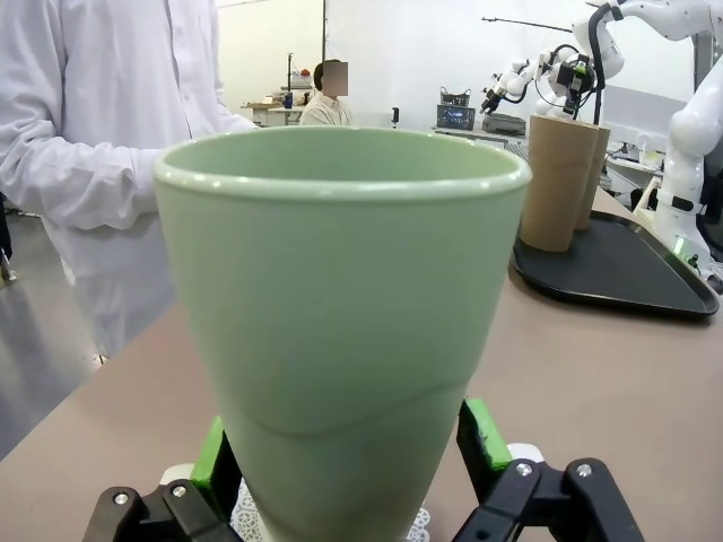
From this vantage point, how far off is the surface at column 593, row 261? I need it in centimetres. Number only.
Answer:
44.7
How far off is the surface at column 189, row 289 from whoever took this picture? I need it in centimetres. Number only.
Answer:
7.2
30cm — is the surface at column 159, row 97 closer than that to the camera? Yes or no?
Answer:
no
How far are the surface at column 586, row 80 and the surface at column 189, row 289 from each other? I need it in centimetres. Number only.
Answer:
98.5
